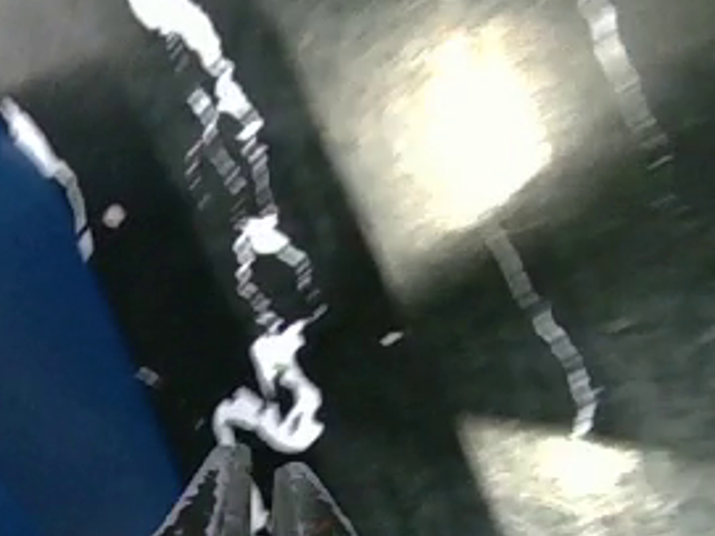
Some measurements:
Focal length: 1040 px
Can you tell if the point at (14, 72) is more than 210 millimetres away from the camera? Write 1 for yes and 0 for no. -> 0
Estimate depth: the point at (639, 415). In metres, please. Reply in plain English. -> The point at (639, 415) is at a depth of 0.138 metres.
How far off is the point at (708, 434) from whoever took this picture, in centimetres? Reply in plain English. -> From the lens, the point at (708, 434) is about 13.5 centimetres away.
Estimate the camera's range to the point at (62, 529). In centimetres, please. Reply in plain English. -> The distance between the lens and the point at (62, 529) is 14.6 centimetres.
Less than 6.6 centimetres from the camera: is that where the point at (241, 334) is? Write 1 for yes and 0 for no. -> 0
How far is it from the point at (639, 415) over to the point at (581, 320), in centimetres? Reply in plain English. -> The vector from the point at (639, 415) to the point at (581, 320) has a length of 1.5 centimetres.
